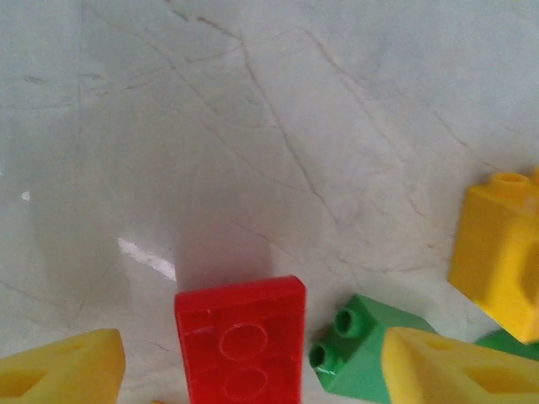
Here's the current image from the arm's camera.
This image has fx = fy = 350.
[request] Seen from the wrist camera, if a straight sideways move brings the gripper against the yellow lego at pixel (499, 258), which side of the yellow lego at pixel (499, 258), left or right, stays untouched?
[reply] right
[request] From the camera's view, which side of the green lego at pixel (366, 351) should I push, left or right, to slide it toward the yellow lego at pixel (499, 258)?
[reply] left
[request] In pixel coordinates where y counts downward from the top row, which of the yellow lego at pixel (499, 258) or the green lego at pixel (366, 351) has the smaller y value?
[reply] the yellow lego
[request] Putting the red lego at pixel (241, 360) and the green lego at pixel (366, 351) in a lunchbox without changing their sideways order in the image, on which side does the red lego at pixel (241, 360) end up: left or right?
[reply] left
